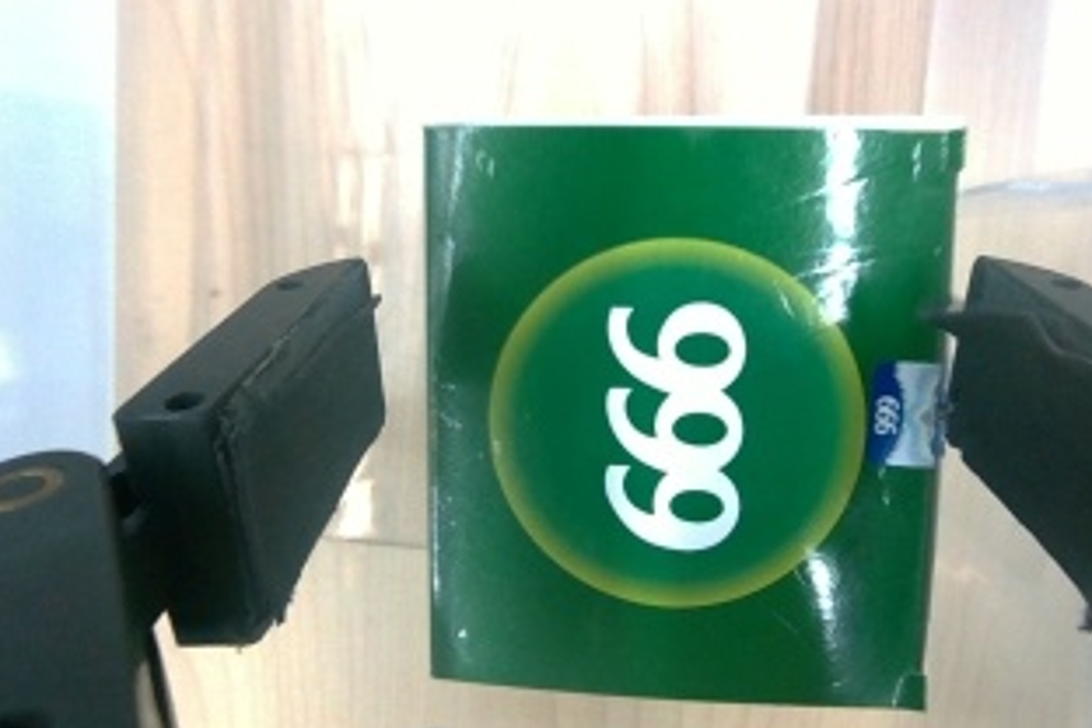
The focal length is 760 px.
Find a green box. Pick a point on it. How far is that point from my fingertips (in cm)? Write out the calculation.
Where the fingertips would meet: at (650, 289), depth ≈ 10.8 cm
Green box: at (691, 267), depth ≈ 10.8 cm
Ahead = object depth - fingertip depth = 10.8 - 10.8 = 0.0 cm
Right of the fingertips ≈ 0.6 cm
Down from the fingertips ≈ -0.3 cm
Straight-line distance = √(ahead² + right² + down²) = √(0.0² + 0.6² + (-0.3)²) = 0.7 cm
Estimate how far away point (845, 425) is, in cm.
11.0
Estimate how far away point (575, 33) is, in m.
0.183
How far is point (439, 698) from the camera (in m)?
0.204
